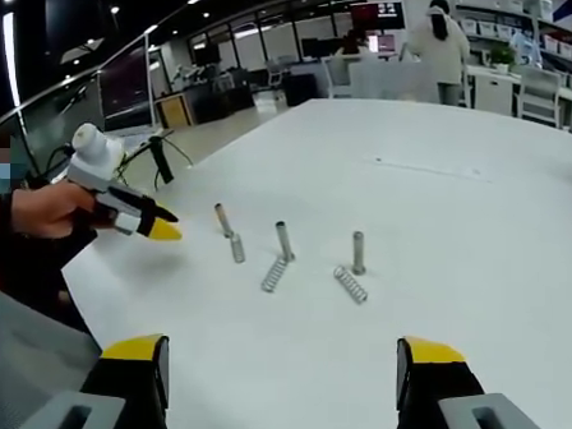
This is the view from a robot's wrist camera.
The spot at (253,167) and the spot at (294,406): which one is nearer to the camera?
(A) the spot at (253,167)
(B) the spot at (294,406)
B
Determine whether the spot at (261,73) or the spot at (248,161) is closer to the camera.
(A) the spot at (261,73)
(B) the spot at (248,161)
B
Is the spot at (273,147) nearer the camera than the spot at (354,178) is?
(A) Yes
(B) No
B
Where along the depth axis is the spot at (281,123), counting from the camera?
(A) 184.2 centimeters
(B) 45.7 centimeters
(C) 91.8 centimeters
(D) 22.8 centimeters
C
